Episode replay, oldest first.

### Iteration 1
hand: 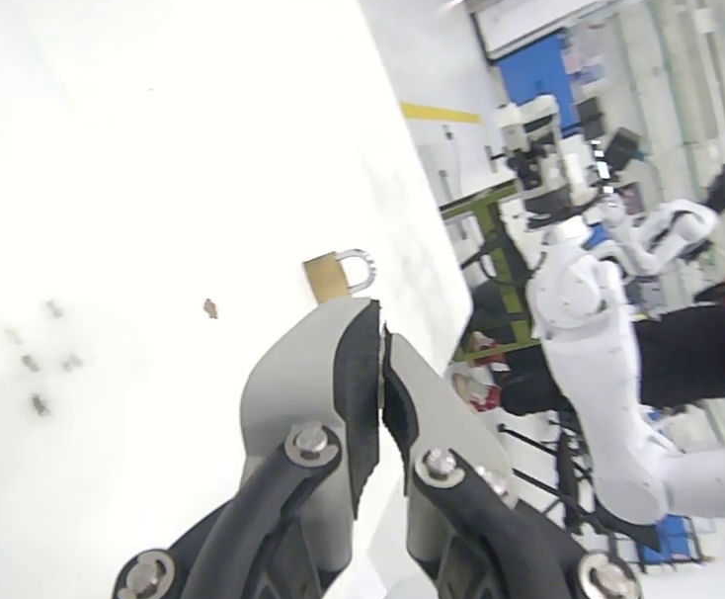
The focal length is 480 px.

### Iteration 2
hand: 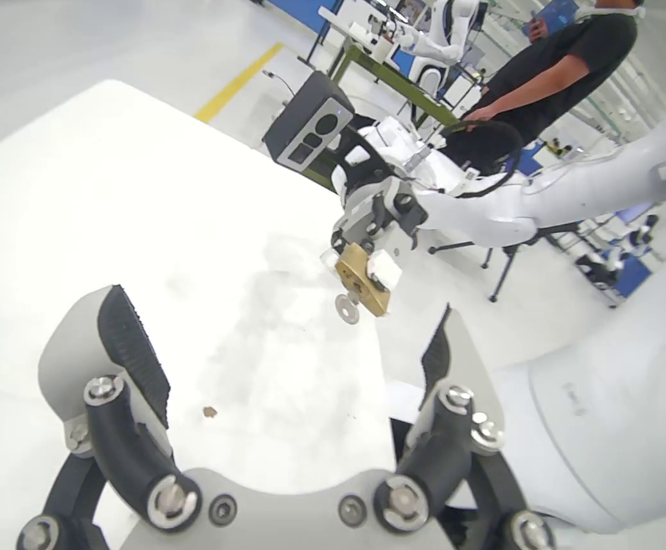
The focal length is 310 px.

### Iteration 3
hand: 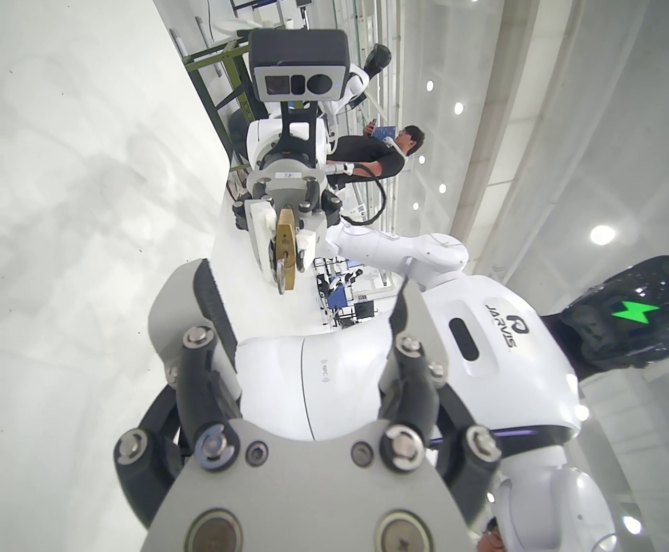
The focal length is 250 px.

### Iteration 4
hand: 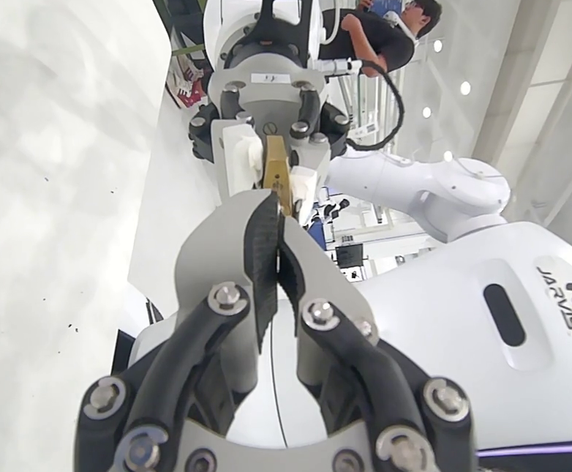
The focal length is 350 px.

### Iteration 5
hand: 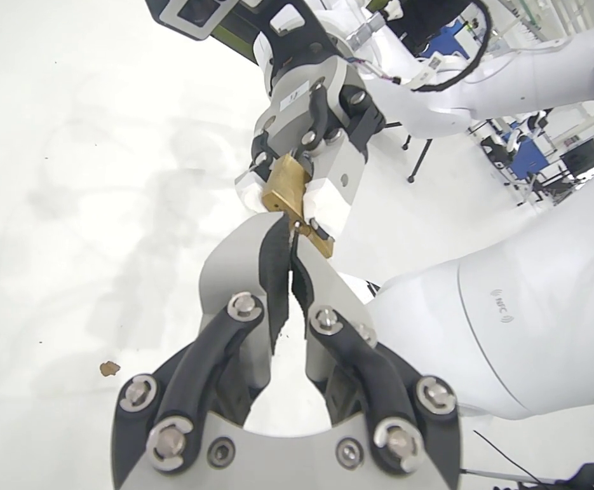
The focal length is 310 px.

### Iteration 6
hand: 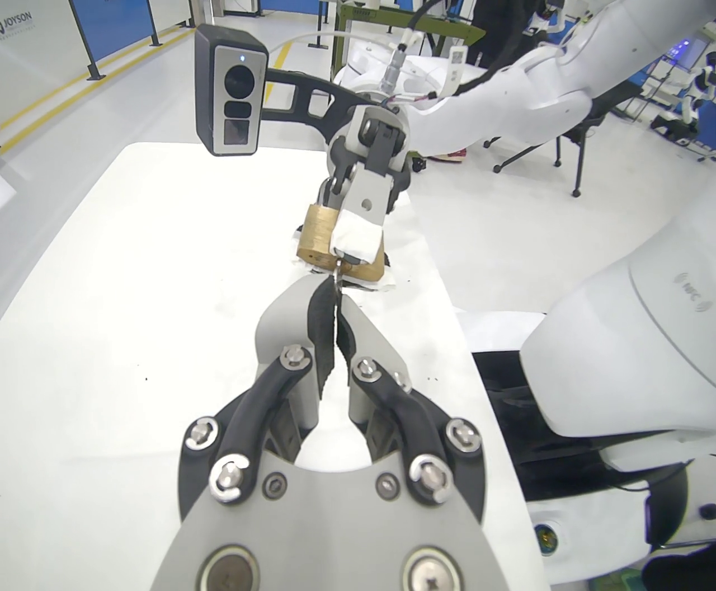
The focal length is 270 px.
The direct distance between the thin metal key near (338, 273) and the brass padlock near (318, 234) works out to 0.02 m.
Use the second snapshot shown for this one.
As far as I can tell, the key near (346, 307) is 0.19 m from the camera.
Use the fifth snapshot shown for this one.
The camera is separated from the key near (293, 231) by 0.13 m.
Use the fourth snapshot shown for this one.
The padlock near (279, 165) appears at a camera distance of 0.14 m.
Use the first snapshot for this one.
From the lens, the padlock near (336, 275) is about 0.41 m away.
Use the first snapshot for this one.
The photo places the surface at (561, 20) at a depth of 4.44 m.
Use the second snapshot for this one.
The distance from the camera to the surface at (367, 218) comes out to 0.25 m.
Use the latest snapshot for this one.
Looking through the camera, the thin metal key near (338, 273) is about 0.13 m away.
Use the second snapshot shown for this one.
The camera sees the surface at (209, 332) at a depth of 0.34 m.
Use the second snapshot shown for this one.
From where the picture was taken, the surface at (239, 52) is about 3.18 m away.
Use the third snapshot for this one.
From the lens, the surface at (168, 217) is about 0.37 m away.
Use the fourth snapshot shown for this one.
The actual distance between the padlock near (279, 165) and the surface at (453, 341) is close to 0.34 m.
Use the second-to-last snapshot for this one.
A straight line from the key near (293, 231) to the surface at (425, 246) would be 2.40 m long.
